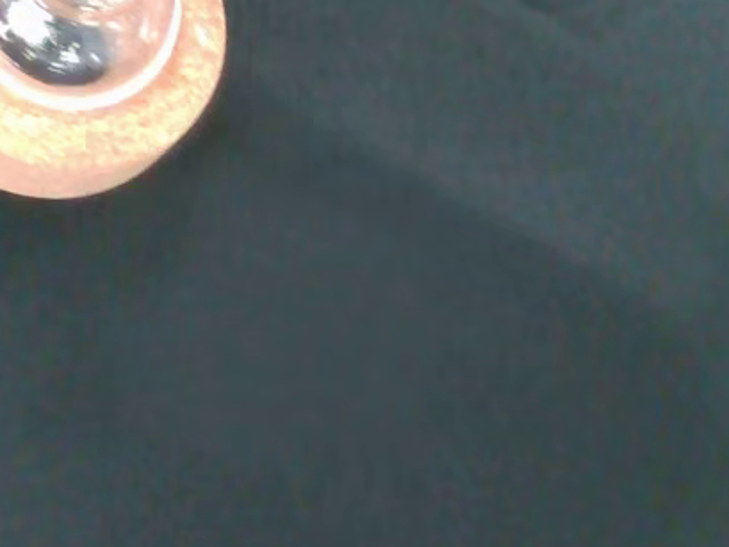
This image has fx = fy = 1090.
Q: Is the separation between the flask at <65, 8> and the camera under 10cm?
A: no
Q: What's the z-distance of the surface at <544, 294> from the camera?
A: 33.3cm
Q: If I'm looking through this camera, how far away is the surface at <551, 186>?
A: 34.0cm
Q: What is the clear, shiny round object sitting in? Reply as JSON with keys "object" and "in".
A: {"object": "clear, shiny round object", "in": "tan ring"}
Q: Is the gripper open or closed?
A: Can't tell; no gripper is visible
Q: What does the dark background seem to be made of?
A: Fabric
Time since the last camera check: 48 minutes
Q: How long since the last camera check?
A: It has been 48 minutes since the last camera check.
